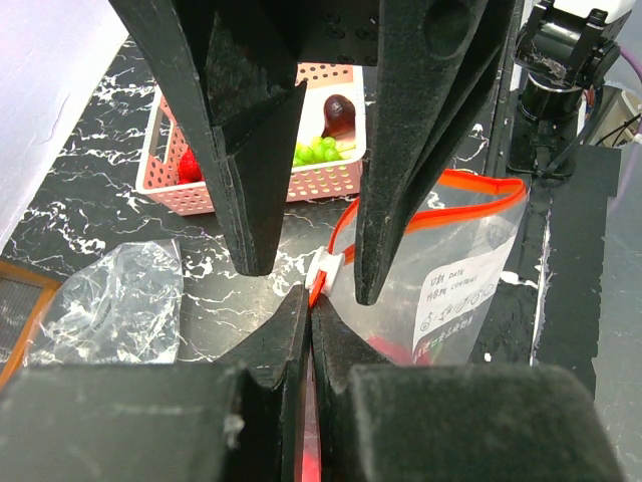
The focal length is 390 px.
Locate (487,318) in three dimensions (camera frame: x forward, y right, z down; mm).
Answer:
(410, 182, 78)

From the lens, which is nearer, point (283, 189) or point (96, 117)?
point (283, 189)

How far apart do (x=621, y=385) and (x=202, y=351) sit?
0.436 meters

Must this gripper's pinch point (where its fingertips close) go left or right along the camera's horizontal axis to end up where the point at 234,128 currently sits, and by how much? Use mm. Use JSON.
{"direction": "left", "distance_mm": 19}

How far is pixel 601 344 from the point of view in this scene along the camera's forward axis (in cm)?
37.5

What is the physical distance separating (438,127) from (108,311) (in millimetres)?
553

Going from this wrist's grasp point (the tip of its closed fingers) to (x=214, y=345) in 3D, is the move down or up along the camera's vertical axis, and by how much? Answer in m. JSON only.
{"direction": "down", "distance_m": 0.105}

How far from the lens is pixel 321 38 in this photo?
0.409 feet

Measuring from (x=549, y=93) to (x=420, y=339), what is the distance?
358mm

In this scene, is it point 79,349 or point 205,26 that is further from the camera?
point 79,349

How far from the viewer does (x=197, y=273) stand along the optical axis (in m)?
0.522

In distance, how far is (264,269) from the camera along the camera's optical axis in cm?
12.9

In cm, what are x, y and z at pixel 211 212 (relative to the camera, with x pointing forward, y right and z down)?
(55.6, -14.5, -4.5)

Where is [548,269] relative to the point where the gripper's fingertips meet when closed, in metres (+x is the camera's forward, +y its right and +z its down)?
(0.264, 0.251, 0.008)

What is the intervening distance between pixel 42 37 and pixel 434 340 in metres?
0.797

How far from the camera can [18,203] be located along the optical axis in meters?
0.662

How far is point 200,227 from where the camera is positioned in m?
0.550

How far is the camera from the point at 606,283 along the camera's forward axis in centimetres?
39.5

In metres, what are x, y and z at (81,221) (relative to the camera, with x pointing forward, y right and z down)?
(0.615, -0.366, -0.035)

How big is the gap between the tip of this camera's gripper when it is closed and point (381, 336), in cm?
6.0

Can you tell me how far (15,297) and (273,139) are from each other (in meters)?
0.648

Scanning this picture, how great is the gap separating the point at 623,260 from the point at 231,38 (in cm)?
46.0

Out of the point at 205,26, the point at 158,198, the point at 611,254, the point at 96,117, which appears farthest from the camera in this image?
the point at 96,117

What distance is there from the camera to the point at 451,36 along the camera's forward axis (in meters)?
0.068

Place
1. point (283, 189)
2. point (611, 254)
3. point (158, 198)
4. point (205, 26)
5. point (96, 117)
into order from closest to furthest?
point (205, 26), point (283, 189), point (611, 254), point (158, 198), point (96, 117)

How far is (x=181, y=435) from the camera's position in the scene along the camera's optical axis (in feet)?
0.098

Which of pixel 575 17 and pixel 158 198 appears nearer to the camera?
pixel 575 17
